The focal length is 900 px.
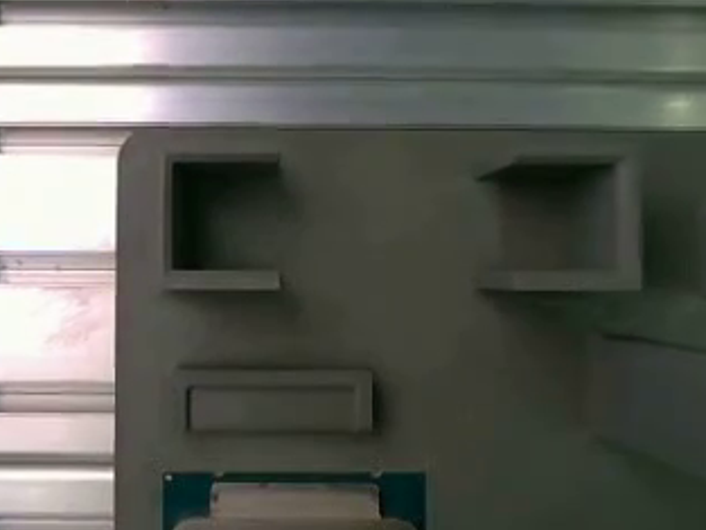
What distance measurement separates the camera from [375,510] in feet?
0.510

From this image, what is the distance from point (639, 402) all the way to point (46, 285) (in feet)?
0.568

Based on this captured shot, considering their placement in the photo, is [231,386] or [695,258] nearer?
[231,386]

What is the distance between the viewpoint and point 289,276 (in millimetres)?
270

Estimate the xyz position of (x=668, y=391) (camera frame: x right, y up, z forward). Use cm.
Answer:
(7.7, -3.1, 23.5)

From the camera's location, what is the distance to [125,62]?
27.0cm

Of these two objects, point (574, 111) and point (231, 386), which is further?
point (574, 111)

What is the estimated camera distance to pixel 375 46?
0.280 meters

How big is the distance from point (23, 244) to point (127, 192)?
37 mm

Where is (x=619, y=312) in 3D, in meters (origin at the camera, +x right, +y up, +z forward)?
(0.079, -0.014, 0.283)

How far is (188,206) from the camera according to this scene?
258 millimetres

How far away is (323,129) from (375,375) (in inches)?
3.02

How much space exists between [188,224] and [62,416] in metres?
0.072

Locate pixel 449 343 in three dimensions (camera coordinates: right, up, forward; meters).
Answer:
(0.028, -0.023, 0.276)

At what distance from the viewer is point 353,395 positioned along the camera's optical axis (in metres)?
0.261

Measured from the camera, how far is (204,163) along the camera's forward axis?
23.4 centimetres

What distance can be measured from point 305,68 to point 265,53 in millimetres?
14

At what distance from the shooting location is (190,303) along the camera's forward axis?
10.48 inches

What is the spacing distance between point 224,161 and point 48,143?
0.070m

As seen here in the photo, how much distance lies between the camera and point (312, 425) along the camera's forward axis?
260 mm
